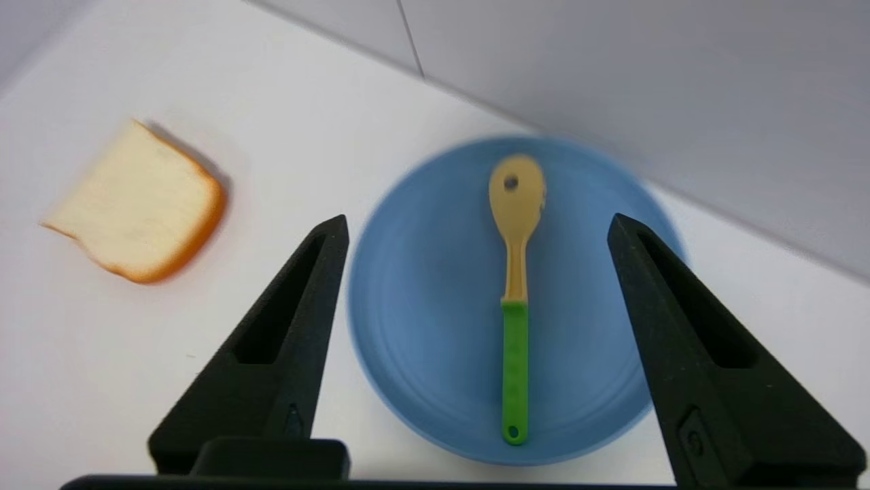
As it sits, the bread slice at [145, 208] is 0.9 in tall.
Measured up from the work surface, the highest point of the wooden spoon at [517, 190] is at 0.9 in.
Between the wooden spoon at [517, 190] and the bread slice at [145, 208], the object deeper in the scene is the bread slice.
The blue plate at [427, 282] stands 0.9 in high.
